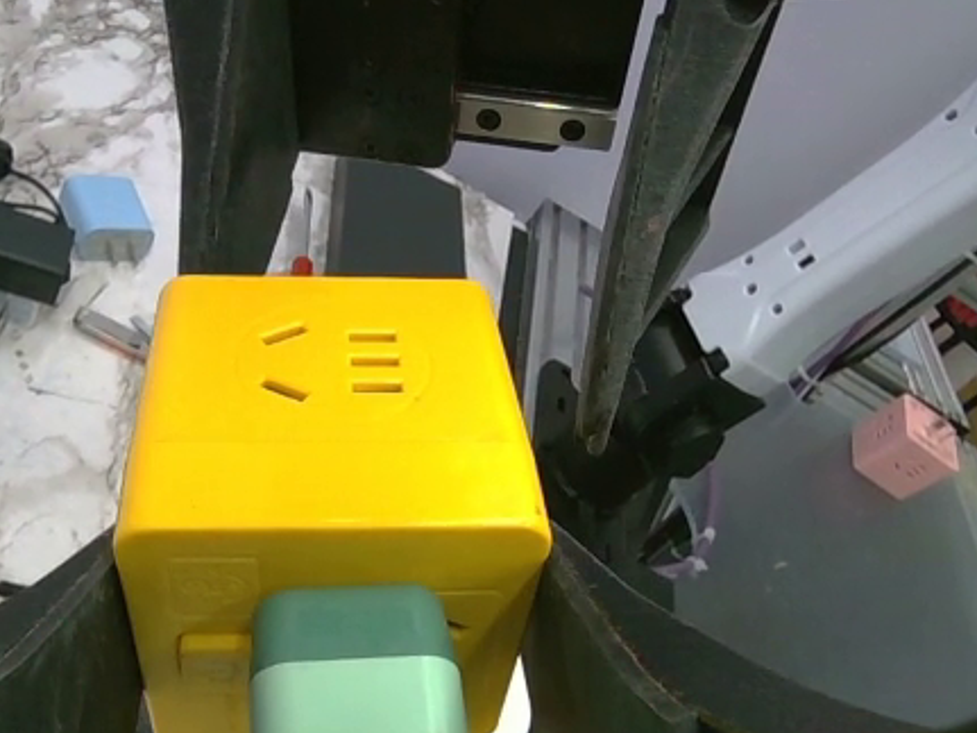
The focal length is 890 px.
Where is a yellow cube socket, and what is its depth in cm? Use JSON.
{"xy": [334, 439], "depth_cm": 12.6}
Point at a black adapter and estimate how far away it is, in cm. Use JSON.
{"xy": [12, 248], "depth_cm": 42.2}
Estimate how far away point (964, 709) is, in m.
0.67
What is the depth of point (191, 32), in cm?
16.0
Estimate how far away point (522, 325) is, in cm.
67.9
